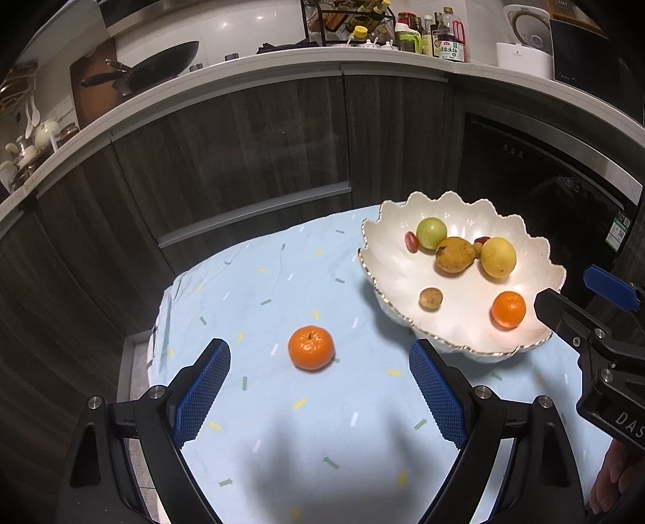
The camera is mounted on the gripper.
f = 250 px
Estimate the extra distance from the camera to point (483, 206) compared with point (272, 348). A rough figure will do.
Answer:
~59 mm.
Need the farther of point (504, 286) and point (205, 435) from the camera.
Answer:
Point (504, 286).
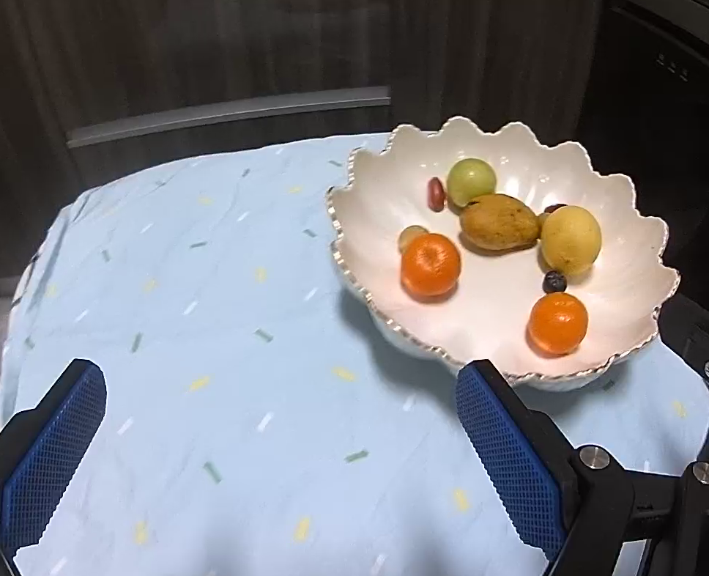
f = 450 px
Estimate the extra distance from the camera to point (22, 8) compared with point (13, 379). A rough figure will do.
Answer:
~179 mm.
Need the farther of point (128, 261) and point (276, 171) from the camera.
Answer:
Point (276, 171).
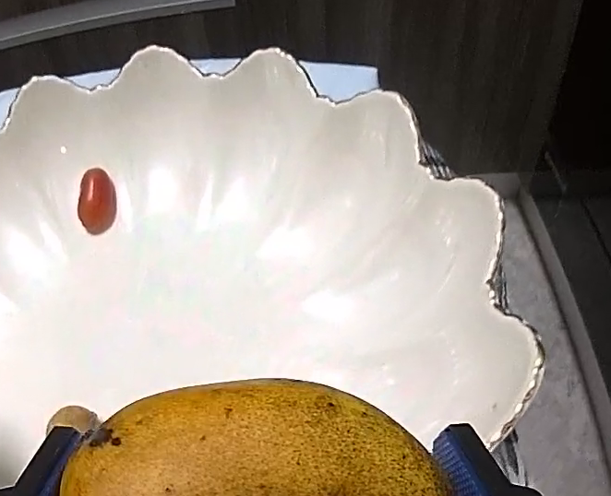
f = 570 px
Estimate the extra distance from the camera to point (556, 19) compared with point (205, 265). A rough figure will do.
Answer:
~361 mm.
Need the farther of point (348, 250) and point (536, 311) from the camera.
Answer:
Point (536, 311).
